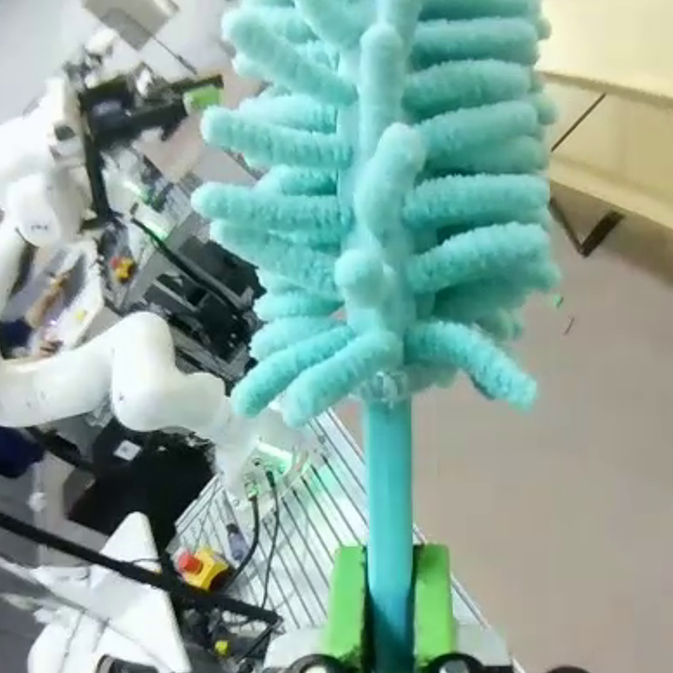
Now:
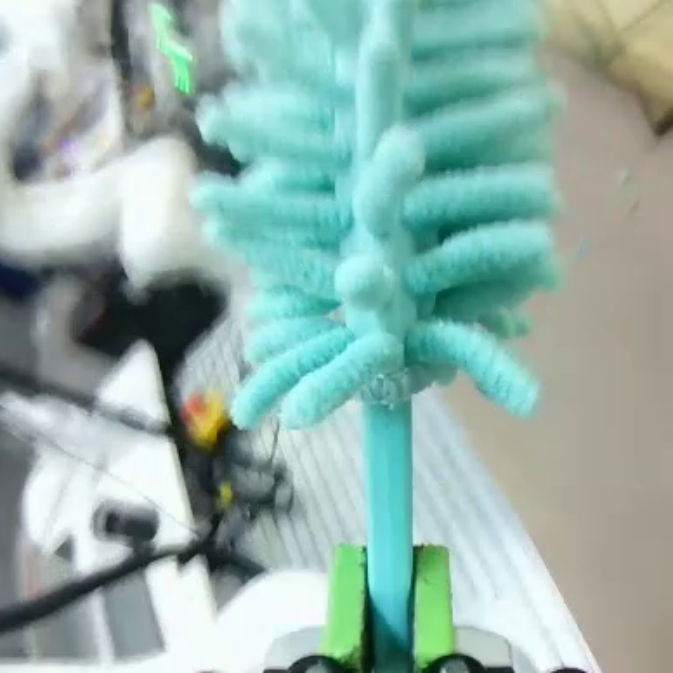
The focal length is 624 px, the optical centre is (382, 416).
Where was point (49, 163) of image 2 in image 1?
[33, 340]
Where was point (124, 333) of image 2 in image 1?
[114, 511]
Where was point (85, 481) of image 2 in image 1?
[86, 644]
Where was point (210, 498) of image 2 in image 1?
[206, 651]
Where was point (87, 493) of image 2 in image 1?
[88, 655]
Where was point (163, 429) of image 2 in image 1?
[158, 581]
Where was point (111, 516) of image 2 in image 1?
[112, 670]
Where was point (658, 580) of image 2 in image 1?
[634, 660]
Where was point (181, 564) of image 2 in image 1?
out of view
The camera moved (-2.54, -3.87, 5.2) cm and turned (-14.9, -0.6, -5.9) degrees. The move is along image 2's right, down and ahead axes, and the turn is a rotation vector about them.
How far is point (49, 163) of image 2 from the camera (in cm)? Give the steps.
In image 1: (33, 340)
Lens distortion: too large to triangulate
Depth by eye ≈ 238.6 cm
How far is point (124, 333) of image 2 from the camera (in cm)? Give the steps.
In image 1: (114, 511)
Lens distortion: too large to triangulate
Depth by eye ≈ 240.3 cm
